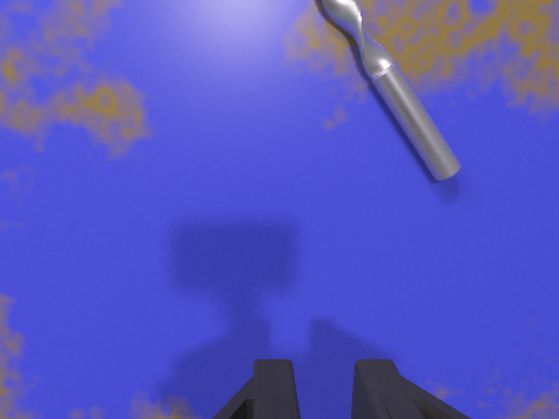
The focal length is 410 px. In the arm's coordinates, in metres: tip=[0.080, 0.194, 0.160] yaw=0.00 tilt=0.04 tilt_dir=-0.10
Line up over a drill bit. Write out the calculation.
Drill bit: at (392, 85)
Spot straight below the gripper: (289, 285)
Gap right in the picture: about 0.032 m
Gap up in the picture: about 0.076 m
Picture right, in the arm's axes = (cos(yaw), sin(yaw)) = (cos(0.00), sin(0.00)) = (1.000, 0.000)
Picture up, in the arm's axes = (-sin(yaw), cos(yaw)) = (0.000, 1.000)
Move = gap right * picture right + gap up * picture up = 0.032 * (1.000, 0.000) + 0.076 * (0.000, 1.000) = (0.032, 0.076) m
Goal = tip + move = (0.080, 0.194) + (0.032, 0.076) = (0.112, 0.270) m
Length of the move = sqrt(0.032^2 + 0.076^2) = 0.082 m
Lined up to begin with (within 0.02 m)? 0.082 >= 0.02, so no
